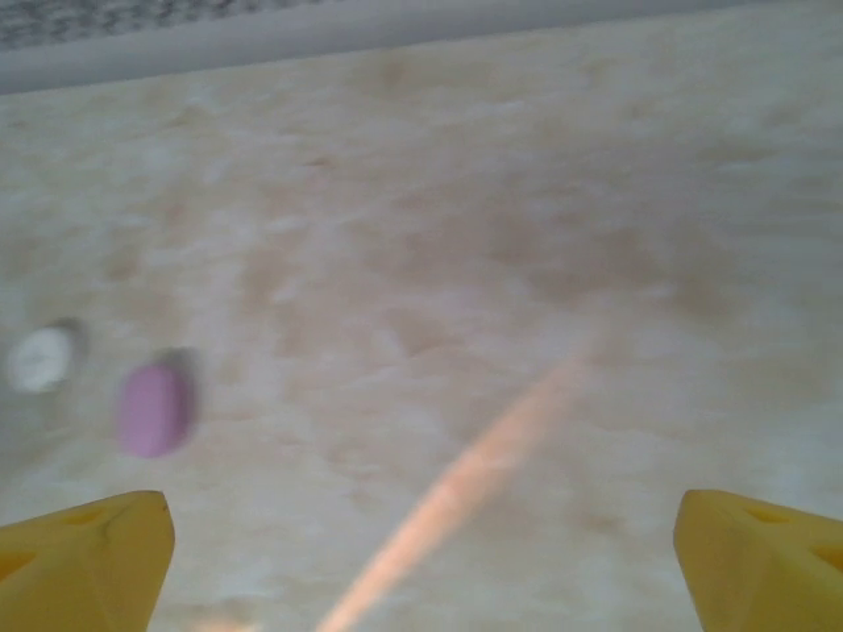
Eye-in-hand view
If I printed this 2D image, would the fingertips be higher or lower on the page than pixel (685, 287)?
lower
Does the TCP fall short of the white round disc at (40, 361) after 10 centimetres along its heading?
yes
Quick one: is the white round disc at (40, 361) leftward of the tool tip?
yes
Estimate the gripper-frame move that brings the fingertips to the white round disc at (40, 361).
27.4 centimetres to the left; 11.4 centimetres down; 25.2 centimetres forward
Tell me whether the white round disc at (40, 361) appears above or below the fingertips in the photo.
above
